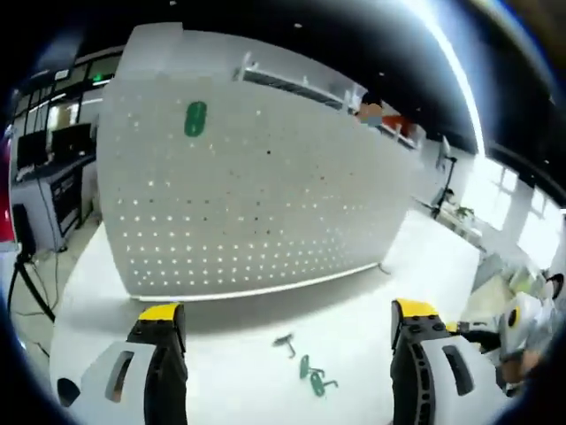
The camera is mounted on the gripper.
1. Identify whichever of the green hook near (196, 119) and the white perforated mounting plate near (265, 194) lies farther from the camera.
The white perforated mounting plate
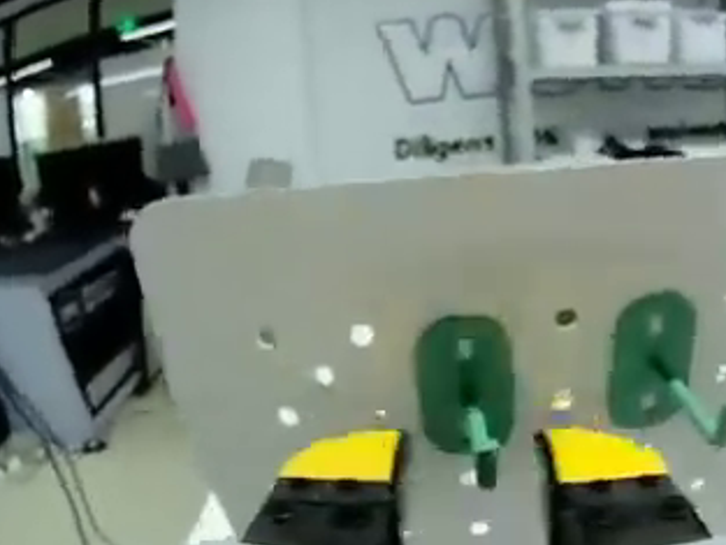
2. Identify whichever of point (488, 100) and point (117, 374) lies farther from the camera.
Point (488, 100)
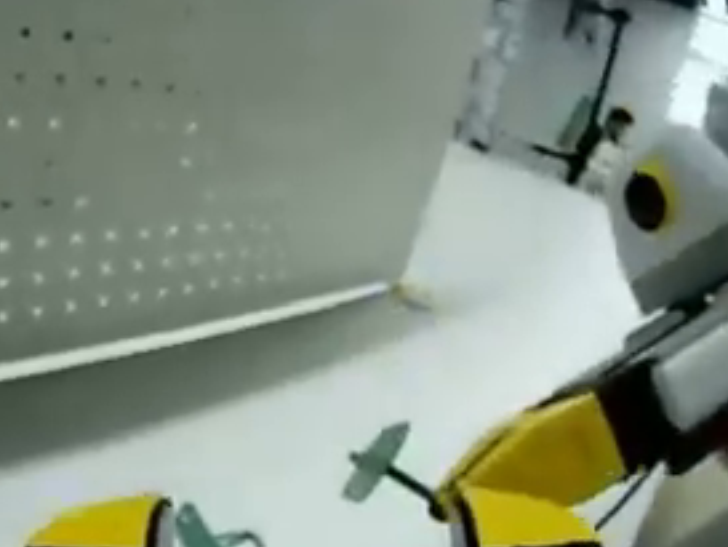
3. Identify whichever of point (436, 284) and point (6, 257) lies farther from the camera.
Point (436, 284)
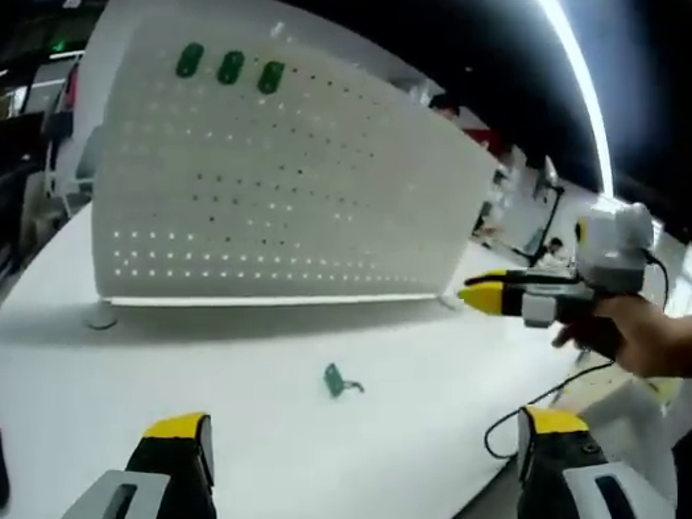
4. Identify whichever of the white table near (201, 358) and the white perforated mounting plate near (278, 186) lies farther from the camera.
The white perforated mounting plate
